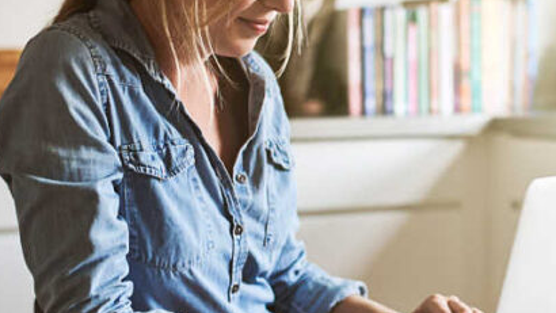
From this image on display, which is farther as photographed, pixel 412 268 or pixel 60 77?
pixel 412 268

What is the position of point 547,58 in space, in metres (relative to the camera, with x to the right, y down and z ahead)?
(0.88, -0.32, 4.04)

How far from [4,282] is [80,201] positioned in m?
1.80

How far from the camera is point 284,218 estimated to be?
5.43 feet

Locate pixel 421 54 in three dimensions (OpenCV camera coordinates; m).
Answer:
(0.42, -0.30, 3.69)

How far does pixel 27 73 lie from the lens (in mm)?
1375

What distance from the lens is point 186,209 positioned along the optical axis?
4.82 ft

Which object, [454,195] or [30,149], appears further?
[454,195]

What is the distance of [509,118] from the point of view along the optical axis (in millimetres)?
3562

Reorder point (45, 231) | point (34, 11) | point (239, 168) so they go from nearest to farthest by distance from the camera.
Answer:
point (45, 231), point (239, 168), point (34, 11)

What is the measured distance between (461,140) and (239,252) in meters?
2.15

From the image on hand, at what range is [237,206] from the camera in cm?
154

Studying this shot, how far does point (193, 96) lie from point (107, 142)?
0.74 ft

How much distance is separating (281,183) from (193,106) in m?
0.17

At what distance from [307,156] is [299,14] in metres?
1.39

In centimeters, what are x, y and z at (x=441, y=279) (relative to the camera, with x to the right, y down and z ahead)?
(47, 36, 363)

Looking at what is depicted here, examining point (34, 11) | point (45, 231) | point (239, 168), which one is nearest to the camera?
point (45, 231)

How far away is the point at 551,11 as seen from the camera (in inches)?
157

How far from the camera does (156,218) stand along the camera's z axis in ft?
4.72

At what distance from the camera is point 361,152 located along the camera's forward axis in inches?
135

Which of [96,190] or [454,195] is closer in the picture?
[96,190]

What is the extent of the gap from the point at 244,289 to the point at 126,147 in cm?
26

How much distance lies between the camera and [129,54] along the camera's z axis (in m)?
1.46
